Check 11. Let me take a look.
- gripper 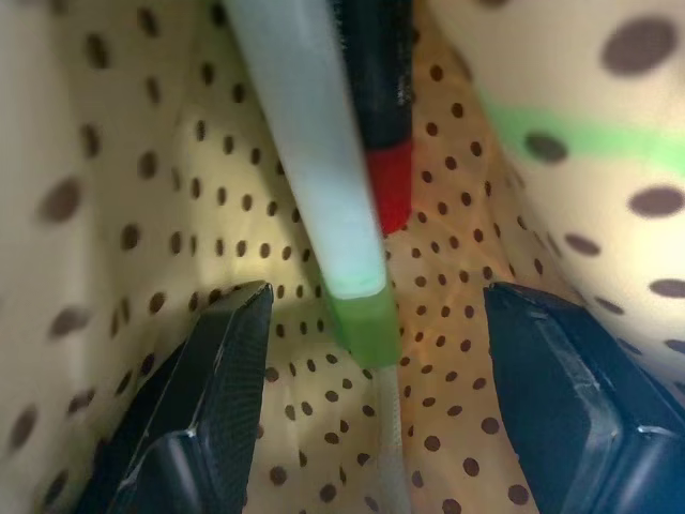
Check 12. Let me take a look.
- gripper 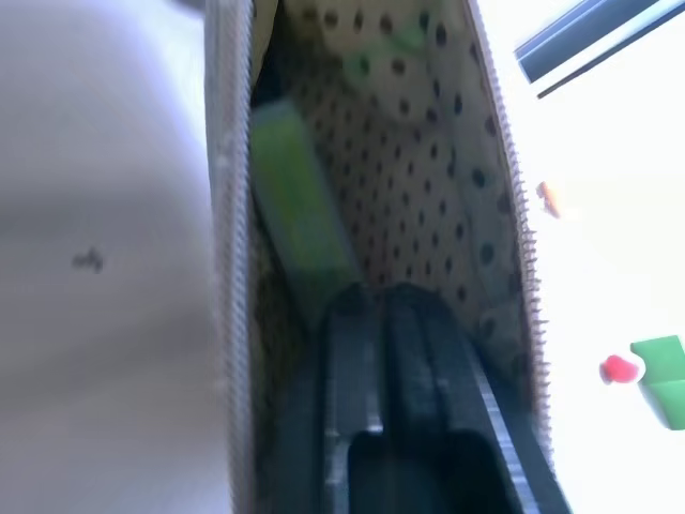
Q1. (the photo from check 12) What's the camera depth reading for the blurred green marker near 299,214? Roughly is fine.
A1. 11 cm

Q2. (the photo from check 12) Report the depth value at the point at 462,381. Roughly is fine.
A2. 6 cm

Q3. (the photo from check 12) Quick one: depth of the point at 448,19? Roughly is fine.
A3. 8 cm

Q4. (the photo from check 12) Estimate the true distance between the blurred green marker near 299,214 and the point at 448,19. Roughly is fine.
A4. 6 cm

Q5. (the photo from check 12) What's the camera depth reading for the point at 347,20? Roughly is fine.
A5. 11 cm

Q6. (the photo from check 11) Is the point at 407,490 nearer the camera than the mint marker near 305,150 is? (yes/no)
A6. no

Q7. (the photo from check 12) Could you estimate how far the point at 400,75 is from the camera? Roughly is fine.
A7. 10 cm

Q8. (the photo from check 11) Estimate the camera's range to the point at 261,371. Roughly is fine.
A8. 9 cm

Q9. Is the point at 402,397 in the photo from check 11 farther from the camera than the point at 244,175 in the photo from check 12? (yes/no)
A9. yes

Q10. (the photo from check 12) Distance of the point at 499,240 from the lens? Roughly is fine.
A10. 7 cm

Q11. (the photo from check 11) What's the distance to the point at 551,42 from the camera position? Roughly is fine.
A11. 4 cm

